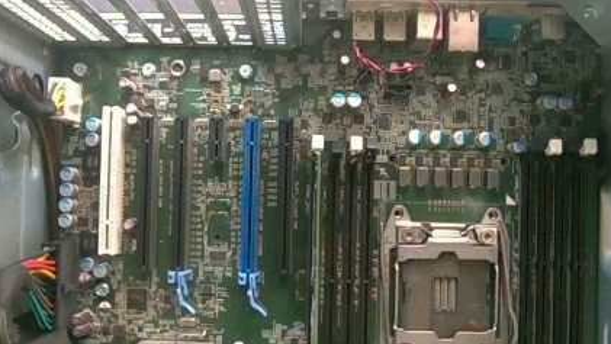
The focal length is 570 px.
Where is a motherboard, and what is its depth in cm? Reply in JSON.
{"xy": [317, 234], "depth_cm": 33.0}
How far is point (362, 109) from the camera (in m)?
0.344
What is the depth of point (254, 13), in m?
0.279
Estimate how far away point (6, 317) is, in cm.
27.4
